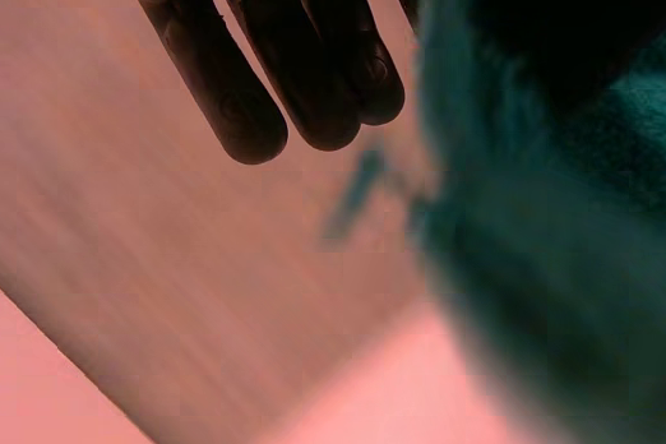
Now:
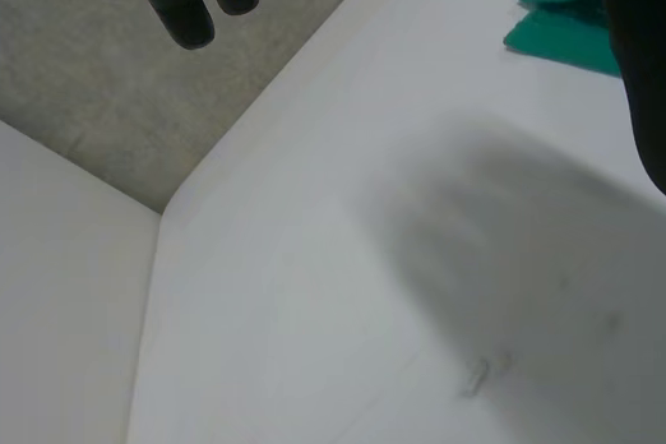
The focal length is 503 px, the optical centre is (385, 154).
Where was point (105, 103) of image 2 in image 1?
[198, 367]
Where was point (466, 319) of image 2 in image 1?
out of view
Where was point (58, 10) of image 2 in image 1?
[180, 268]
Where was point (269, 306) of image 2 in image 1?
out of view
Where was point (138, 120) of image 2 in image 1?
[226, 390]
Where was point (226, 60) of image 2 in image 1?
[334, 335]
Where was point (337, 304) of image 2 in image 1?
out of view
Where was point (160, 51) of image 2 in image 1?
[268, 319]
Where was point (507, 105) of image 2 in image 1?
out of view
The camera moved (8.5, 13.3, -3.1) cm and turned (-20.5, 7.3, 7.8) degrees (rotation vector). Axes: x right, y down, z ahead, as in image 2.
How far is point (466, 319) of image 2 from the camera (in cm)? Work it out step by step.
In image 1: out of view, so can't triangulate
Estimated depth ~ 20.2 cm
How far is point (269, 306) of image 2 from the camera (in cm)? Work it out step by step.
In image 1: out of view, so can't triangulate
Estimated depth ~ 32.1 cm
